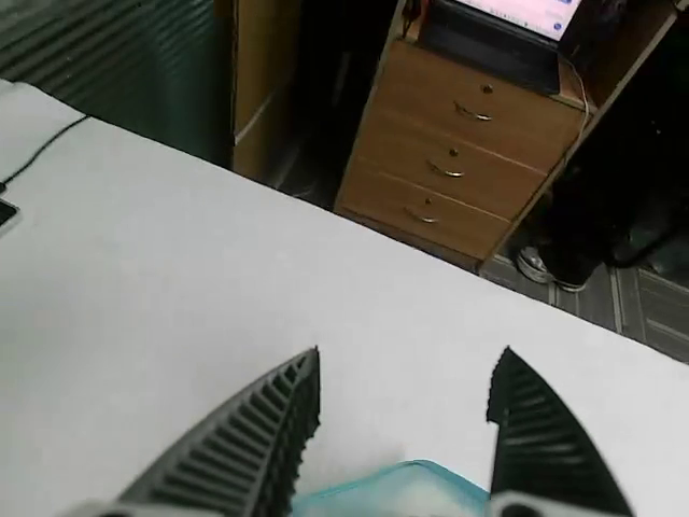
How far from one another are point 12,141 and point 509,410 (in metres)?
0.55

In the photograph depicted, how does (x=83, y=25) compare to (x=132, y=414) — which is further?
(x=83, y=25)

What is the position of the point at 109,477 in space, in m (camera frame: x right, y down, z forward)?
(-0.163, 0.151, 0.339)

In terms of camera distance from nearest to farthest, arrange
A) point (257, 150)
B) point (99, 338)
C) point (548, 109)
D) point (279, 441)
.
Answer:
point (279, 441) → point (99, 338) → point (548, 109) → point (257, 150)

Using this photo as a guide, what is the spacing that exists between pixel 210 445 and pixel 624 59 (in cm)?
114.8

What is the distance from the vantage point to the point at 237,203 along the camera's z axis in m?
0.51

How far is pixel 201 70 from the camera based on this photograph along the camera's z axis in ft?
3.19

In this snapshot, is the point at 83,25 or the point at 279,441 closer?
the point at 279,441

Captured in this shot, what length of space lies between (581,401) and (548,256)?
1.12 m

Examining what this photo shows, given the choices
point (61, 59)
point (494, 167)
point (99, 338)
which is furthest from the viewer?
point (494, 167)

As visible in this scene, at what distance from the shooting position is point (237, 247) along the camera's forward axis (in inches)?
18.91

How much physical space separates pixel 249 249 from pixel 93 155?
193 mm

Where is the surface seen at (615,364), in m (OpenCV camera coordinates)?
(0.287, 0.111, 0.517)

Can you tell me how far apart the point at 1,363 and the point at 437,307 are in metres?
0.38

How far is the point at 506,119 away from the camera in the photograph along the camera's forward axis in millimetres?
1041

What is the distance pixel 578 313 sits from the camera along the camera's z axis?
4.586ft

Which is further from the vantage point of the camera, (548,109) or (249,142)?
(249,142)

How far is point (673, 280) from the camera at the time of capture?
5.284 feet

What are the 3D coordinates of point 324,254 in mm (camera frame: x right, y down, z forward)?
(-20, -5, 502)

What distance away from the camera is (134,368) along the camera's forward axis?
15.22 inches

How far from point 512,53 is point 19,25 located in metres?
0.91

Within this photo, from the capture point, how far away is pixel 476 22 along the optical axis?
1.10 meters

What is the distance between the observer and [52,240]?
435mm
